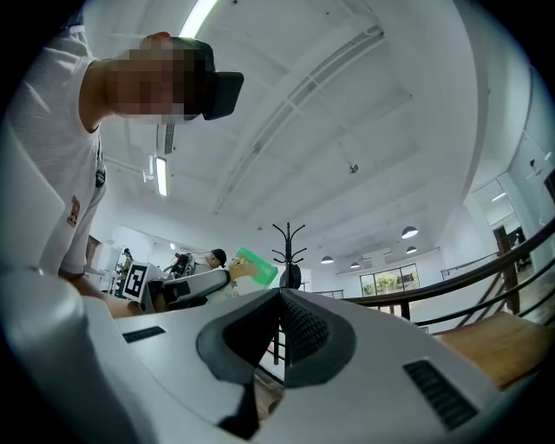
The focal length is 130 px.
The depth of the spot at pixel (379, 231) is 10.7ft.
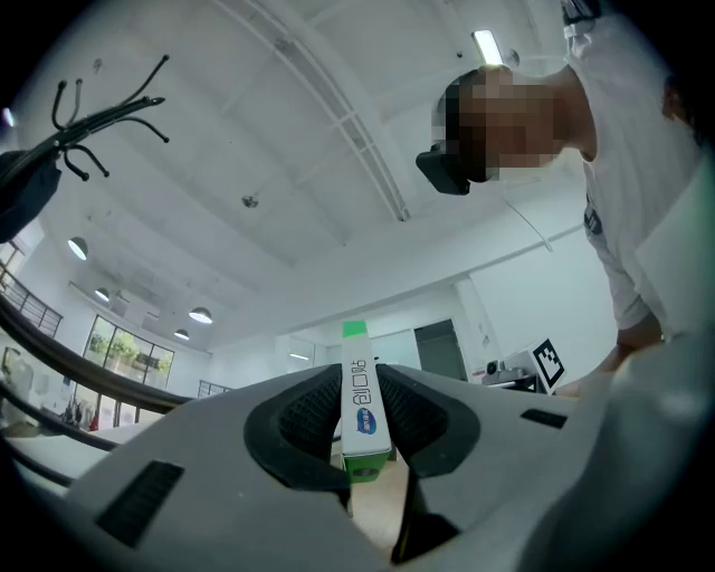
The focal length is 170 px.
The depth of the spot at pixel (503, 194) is 4.3ft.
